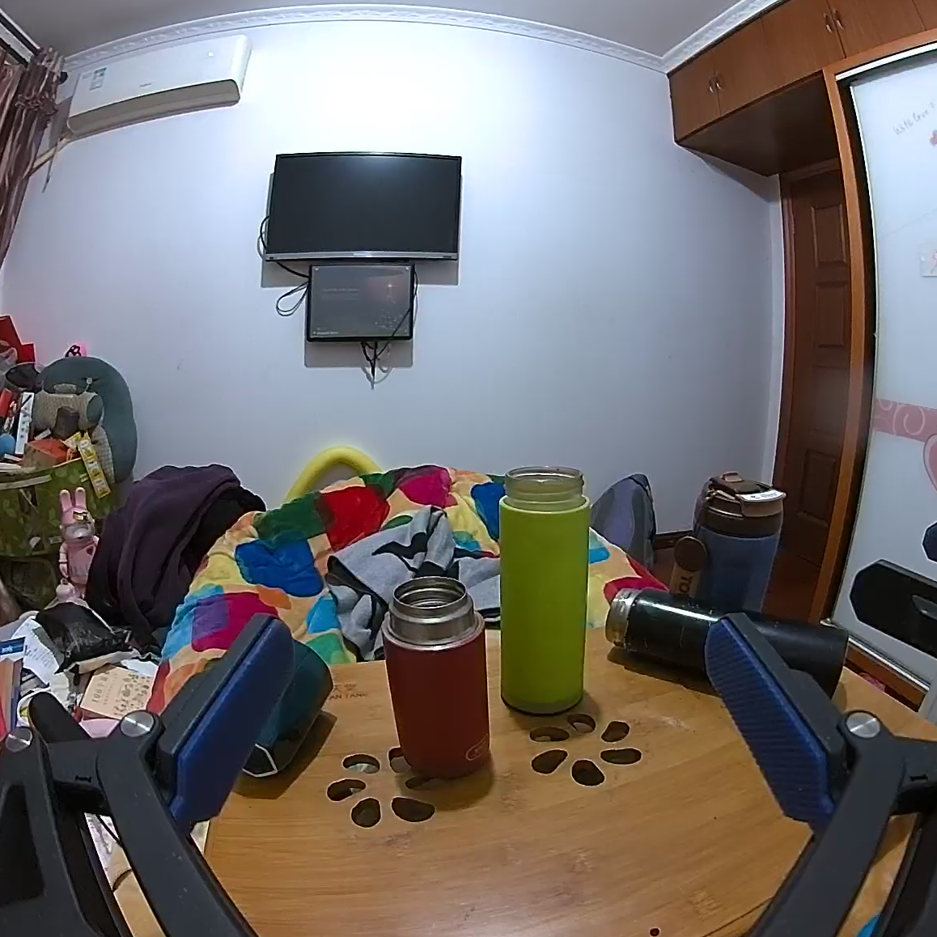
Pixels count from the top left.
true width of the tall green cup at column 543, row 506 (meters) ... 0.059
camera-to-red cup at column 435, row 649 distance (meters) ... 0.257
